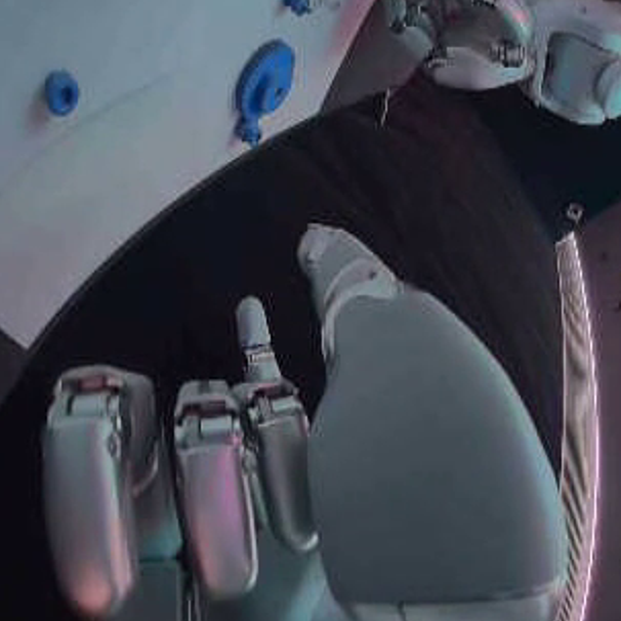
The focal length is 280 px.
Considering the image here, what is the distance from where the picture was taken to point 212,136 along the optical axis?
216mm

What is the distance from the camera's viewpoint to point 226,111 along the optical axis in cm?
20.9

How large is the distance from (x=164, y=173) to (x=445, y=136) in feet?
5.46

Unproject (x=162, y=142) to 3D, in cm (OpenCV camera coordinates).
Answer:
(-10.5, -9.7, 17.1)

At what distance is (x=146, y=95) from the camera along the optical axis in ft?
0.43

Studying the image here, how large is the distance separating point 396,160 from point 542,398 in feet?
3.78

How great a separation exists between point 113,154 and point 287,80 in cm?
14.9

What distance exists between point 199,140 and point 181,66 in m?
0.07

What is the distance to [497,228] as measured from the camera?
131.1 cm

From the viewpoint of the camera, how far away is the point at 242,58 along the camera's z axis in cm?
17.6

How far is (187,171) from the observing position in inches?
8.66

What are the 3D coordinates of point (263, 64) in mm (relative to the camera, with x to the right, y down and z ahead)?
(-38, -153, 185)

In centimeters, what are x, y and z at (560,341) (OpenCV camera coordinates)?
(157.7, 10.6, 129.6)

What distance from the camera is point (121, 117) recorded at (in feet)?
0.41

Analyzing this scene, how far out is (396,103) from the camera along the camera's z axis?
1.26 metres

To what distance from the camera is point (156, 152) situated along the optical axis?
17.2 centimetres
